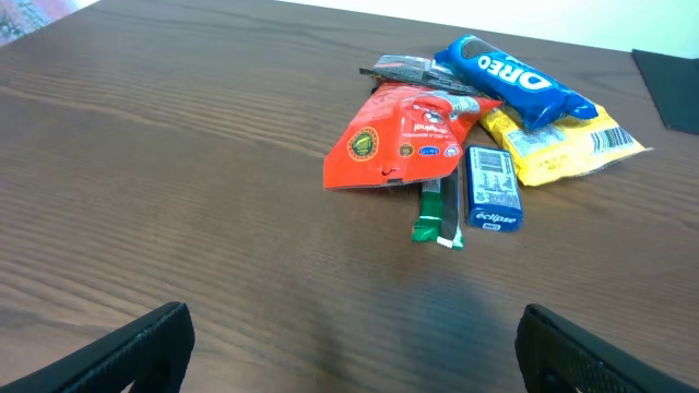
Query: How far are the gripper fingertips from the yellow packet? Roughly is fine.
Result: 29 cm
